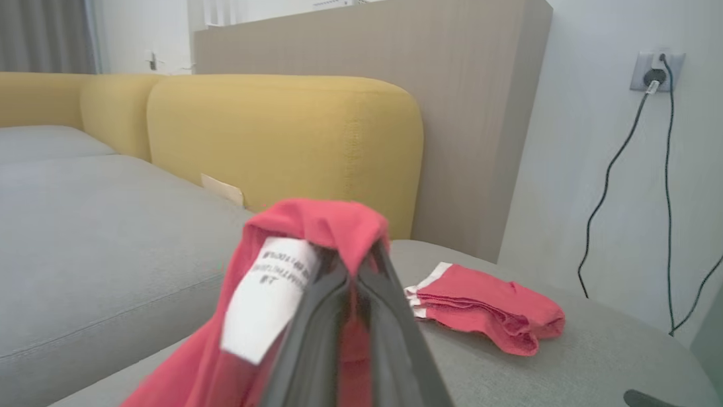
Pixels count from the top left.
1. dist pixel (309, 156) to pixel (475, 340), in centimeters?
approx 48.4cm
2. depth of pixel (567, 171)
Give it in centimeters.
Approximately 89.3cm.
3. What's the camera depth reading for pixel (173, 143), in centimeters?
114.6cm or so.
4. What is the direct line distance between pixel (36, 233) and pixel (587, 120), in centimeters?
It comes to 124.6cm.
